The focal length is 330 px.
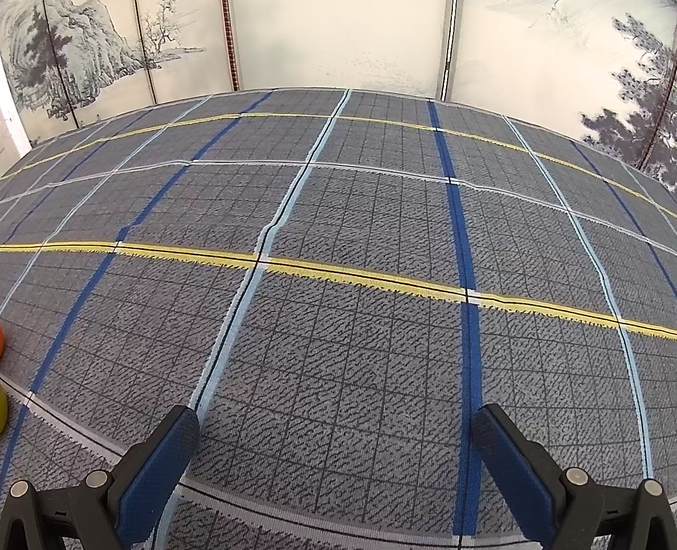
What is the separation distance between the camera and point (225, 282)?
6.02 inches

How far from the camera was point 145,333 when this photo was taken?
0.133 m

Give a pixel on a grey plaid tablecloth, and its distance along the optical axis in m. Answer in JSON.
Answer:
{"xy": [365, 283], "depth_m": 0.152}

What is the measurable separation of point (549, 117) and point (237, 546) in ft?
2.664

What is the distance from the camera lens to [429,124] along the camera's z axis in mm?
301

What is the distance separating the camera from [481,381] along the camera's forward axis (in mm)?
117

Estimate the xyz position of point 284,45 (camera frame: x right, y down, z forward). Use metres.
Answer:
(-0.119, -0.536, 0.606)

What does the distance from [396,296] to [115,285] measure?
155 millimetres

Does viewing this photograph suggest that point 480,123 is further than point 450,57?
No

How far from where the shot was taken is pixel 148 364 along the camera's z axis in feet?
0.399

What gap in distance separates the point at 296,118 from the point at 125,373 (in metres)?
0.282

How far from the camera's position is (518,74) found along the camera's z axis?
514mm

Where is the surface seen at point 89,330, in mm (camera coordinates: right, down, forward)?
(-132, 25, 133)

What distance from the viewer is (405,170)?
22.8 centimetres

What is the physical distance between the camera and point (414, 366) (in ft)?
0.402

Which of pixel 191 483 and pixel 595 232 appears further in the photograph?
pixel 595 232

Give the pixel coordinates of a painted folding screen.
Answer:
(338, 25)

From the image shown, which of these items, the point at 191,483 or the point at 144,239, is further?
the point at 144,239

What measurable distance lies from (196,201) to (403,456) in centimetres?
19.7
